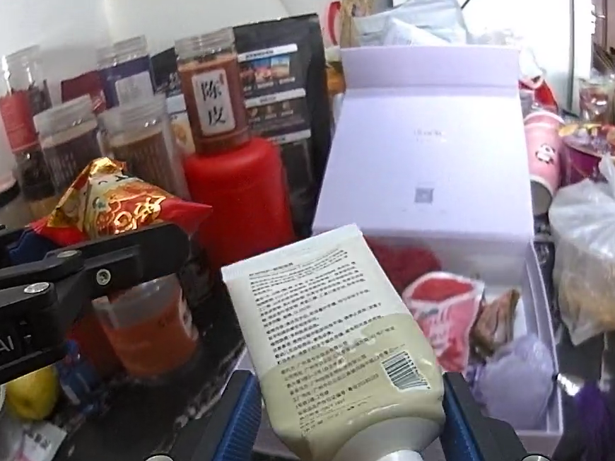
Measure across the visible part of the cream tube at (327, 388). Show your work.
Real size: about 4.7 cm
Endpoints: (266, 409), (433, 353)
Size in pixels = sqrt((433 - 266)^2 + (409 - 353)^2) = 176 px
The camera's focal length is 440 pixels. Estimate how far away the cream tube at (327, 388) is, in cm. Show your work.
Depth = focal length * real size / size in pixels = 440 * 4.7 / 176 = 11.8 cm
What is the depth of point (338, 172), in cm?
47.4
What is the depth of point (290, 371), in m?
0.12
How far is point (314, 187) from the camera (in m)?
0.52
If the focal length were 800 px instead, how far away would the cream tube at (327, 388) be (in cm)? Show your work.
Depth = focal length * real size / size in pixels = 800 * 4.7 / 176 = 21.4 cm
